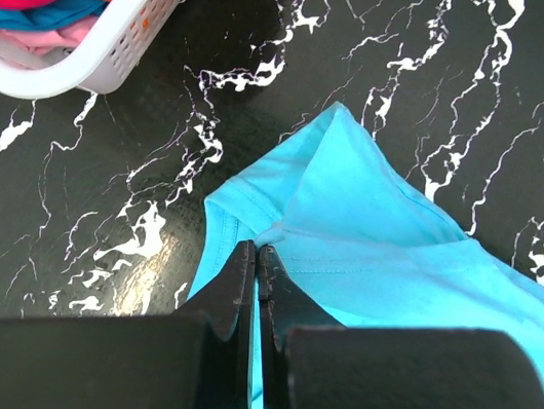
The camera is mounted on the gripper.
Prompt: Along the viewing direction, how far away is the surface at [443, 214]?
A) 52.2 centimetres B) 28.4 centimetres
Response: B) 28.4 centimetres

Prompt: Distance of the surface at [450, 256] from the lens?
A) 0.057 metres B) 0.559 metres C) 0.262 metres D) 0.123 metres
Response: C) 0.262 metres

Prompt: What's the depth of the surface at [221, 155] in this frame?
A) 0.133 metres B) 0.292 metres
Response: B) 0.292 metres

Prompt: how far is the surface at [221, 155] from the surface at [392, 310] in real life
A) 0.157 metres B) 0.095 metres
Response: A) 0.157 metres

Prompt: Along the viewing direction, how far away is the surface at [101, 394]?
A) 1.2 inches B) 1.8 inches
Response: A) 1.2 inches

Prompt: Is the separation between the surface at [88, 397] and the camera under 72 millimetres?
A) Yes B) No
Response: A) Yes

